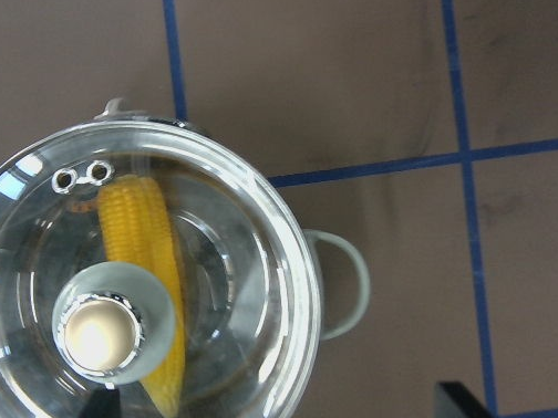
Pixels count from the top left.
Is the pot at pixel x=59, y=239 beyond where the jaws end up after a 43 centimeters advance along their pointing direction?
A) Yes B) No
Answer: B
how far to strafe and how far to raise or lower to aim at the corn at pixel x=135, y=222
A) right by 8 centimeters; up by 3 centimeters B) right by 8 centimeters; down by 3 centimeters C) left by 8 centimeters; down by 3 centimeters D) left by 8 centimeters; up by 3 centimeters
Answer: D
Looking at the gripper, is the pot at pixel x=59, y=239 off to its left or its right?
A) right B) left
Answer: B
